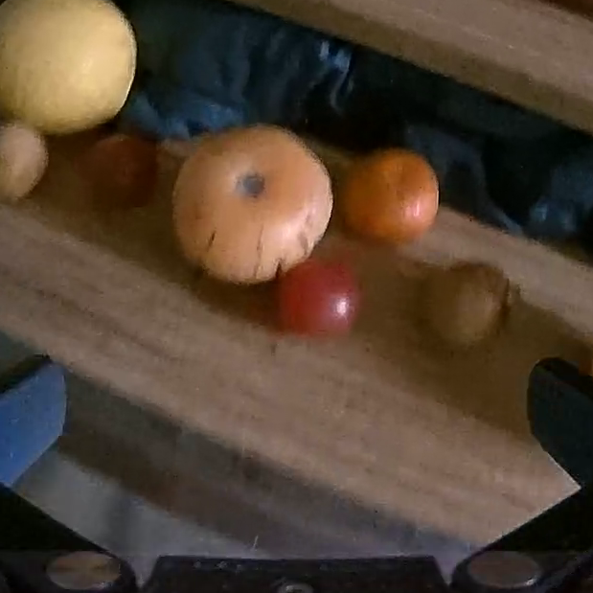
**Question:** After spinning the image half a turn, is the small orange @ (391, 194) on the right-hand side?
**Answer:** no

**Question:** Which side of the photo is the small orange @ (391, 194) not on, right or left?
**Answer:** left

